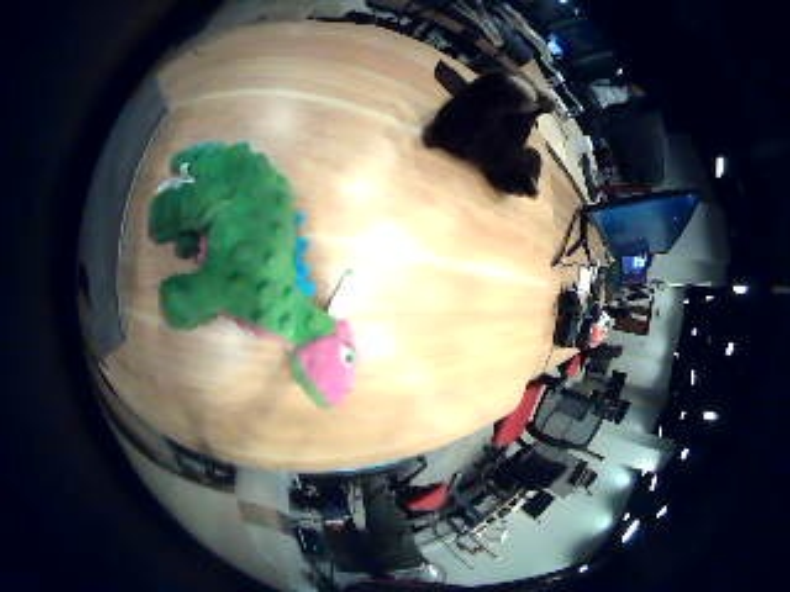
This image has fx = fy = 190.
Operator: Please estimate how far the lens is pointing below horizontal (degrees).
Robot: 66°
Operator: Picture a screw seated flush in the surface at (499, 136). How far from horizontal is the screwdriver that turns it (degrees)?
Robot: 15°
